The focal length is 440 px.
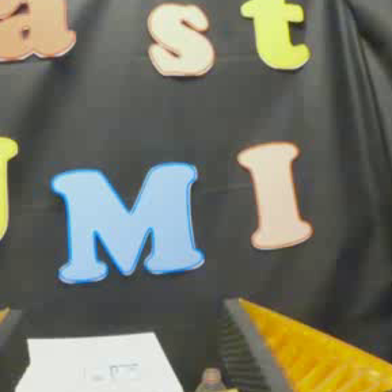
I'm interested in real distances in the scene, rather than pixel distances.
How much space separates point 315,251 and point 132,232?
54.2 centimetres

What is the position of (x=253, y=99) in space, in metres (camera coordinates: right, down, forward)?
(0.172, -0.313, 1.231)

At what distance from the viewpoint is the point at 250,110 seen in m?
1.225

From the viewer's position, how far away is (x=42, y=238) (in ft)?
3.457

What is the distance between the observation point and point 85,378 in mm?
675

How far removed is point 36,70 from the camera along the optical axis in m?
1.054

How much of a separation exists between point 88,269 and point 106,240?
0.096 metres

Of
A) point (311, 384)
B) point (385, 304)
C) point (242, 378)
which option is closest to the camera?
point (311, 384)

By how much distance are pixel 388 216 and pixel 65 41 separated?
3.641 ft

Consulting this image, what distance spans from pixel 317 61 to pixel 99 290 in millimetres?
1015

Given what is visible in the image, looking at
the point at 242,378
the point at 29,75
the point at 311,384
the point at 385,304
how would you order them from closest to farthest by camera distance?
the point at 311,384, the point at 242,378, the point at 29,75, the point at 385,304

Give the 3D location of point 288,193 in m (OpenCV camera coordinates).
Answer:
(0.266, -0.002, 1.230)

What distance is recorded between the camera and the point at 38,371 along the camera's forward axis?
0.696 meters

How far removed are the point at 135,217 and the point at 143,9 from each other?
674mm

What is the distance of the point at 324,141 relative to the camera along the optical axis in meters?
1.275

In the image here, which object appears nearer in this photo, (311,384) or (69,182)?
(311,384)

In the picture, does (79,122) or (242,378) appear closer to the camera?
(242,378)

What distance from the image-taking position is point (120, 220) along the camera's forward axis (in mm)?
1106

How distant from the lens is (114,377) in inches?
26.96

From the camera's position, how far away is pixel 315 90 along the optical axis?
4.215ft

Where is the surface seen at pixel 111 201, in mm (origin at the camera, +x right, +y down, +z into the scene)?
(-215, 19, 1102)

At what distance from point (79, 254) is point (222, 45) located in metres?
0.790
